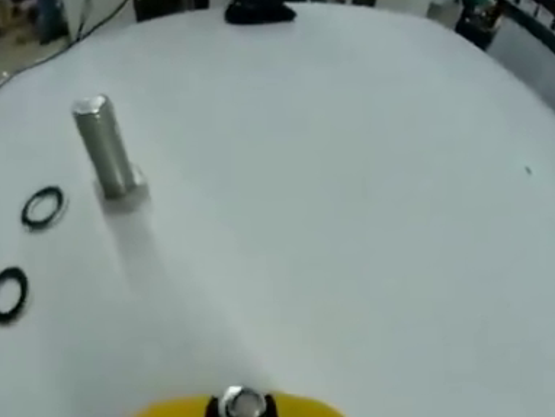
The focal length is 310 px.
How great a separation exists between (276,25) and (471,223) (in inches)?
14.12

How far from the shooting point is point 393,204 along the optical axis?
194mm

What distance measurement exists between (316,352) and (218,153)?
13.6 centimetres

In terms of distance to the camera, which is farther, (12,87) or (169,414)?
(12,87)

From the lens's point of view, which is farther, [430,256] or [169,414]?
[430,256]

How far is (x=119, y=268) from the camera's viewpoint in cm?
14.0

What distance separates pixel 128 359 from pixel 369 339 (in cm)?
11.5

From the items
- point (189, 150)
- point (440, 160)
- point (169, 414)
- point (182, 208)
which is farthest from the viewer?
point (440, 160)

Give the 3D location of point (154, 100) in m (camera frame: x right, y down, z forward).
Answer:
(-0.099, -0.094, 0.235)

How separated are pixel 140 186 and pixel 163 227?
35 millimetres

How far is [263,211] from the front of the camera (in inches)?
6.85

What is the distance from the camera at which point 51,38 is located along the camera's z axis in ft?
7.635

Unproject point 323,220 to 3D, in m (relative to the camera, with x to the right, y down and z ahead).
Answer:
(0.026, 0.006, 0.176)

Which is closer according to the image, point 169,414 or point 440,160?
point 169,414

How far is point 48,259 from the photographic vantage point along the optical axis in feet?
0.444

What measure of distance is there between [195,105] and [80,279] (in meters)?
0.161

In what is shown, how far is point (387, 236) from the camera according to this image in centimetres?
17.7

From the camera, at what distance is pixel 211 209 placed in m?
0.170

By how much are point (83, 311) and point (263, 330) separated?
0.293ft

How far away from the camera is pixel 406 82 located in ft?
1.081

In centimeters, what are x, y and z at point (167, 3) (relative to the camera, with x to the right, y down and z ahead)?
(-64.8, -142.6, 165.2)

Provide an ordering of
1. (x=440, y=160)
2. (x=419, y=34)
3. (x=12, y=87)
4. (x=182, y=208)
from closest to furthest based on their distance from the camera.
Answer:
(x=182, y=208)
(x=440, y=160)
(x=12, y=87)
(x=419, y=34)

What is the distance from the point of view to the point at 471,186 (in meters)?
0.227
